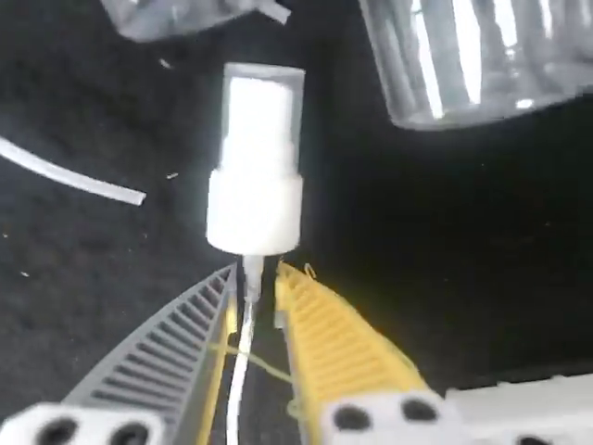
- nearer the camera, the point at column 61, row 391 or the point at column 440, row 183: the point at column 440, row 183
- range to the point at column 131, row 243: 0.13 metres
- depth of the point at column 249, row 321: 0.14 metres
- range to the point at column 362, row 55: 0.11 metres
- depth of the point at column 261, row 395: 0.15 metres
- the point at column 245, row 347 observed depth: 0.14 metres
